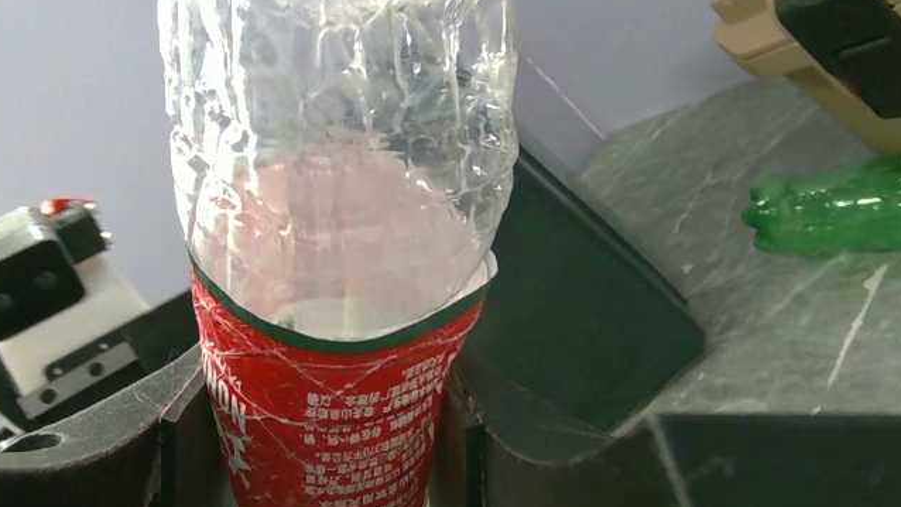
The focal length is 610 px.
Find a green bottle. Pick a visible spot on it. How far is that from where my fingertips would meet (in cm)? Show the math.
Where the fingertips would meet: pixel (340, 330), depth ≈ 14.9 cm
Green bottle: pixel (870, 206), depth ≈ 40.6 cm
Forward = object depth - fingertip depth = 40.6 - 14.9 = 25.7 cm
Right of the fingertips ≈ 34.5 cm
Down from the fingertips ≈ -5.0 cm
Distance = √(forward² + right² + down²) = √(25.7² + 34.5² + (-5.0)²) = 43.3 cm
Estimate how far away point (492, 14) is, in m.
0.082
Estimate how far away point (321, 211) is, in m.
0.080
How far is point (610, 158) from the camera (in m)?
0.887
